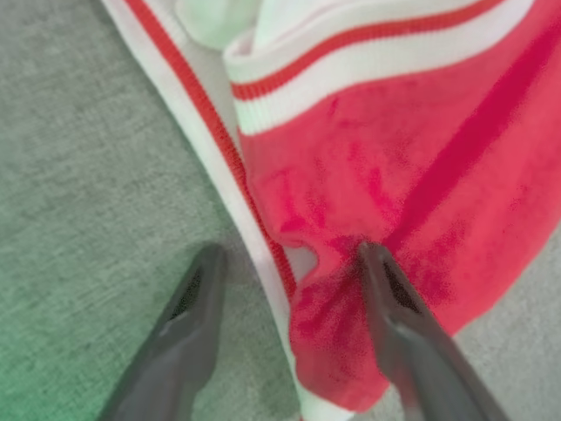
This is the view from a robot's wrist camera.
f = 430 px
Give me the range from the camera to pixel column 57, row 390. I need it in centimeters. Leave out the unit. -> 9.3
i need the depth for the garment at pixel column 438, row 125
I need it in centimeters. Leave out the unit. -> 11.6
